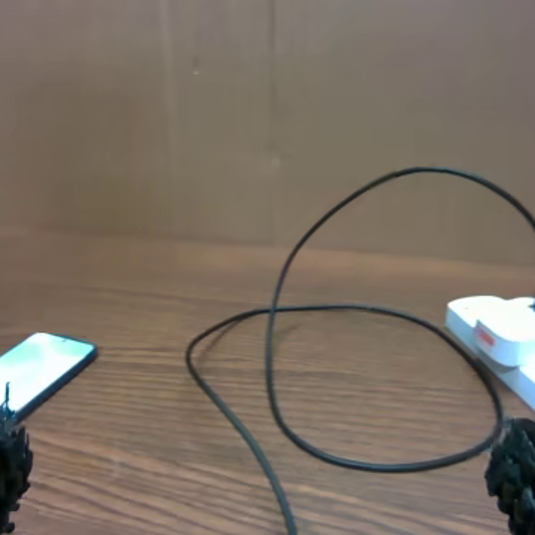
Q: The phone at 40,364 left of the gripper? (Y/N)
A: Y
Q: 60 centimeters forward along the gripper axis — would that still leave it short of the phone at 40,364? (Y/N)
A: N
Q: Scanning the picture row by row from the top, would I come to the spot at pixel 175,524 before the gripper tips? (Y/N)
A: N
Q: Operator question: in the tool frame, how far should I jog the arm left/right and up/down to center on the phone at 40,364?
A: left 20.1 centimeters, down 17.8 centimeters
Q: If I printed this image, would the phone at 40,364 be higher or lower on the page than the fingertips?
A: higher
